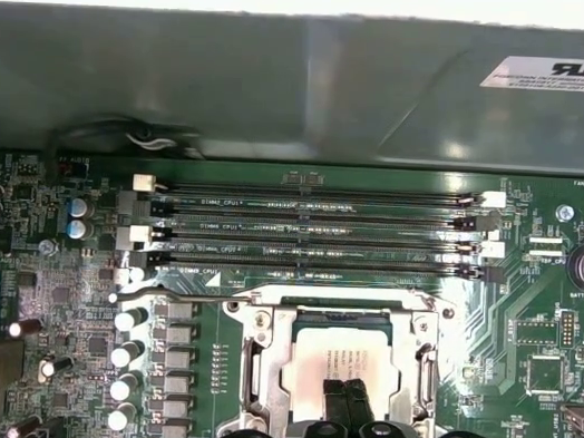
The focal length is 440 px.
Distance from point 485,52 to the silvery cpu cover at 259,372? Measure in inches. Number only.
5.9
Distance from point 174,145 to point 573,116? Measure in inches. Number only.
5.6
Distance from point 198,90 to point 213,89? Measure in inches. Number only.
0.2
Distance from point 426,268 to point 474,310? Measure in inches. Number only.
1.1
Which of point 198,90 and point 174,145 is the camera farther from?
point 174,145
